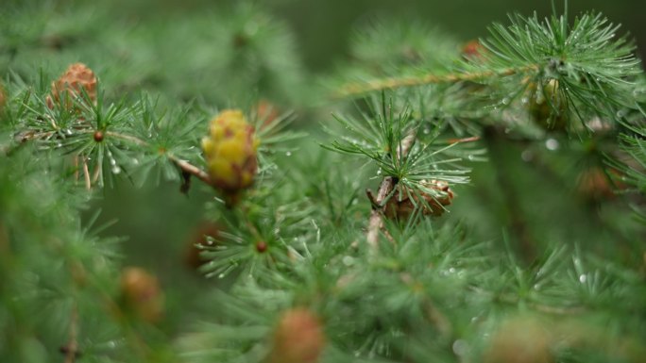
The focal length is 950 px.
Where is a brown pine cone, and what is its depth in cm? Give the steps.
Position in the image: (427, 206)
Edge pixels: (383, 211), (452, 192)
Span in pixels = √((452 − 383)² + (211 − 192)²) = 72 px
Physical span ≈ 2.3 cm
Depth = focal length × physical span / span in pixels = 950 × 2.3 / 72 = 30.3 cm
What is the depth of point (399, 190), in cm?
30.4
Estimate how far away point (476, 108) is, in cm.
35.0
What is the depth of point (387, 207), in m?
0.306
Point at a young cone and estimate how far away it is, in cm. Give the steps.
Position in the image: (231, 152)
Edge pixels: (229, 109), (233, 195)
Span in pixels = √((233 − 229)² + (195 − 109)²) = 86 px
Physical span ≈ 2.6 cm
Depth = focal length × physical span / span in pixels = 950 × 2.6 / 86 = 28.7 cm
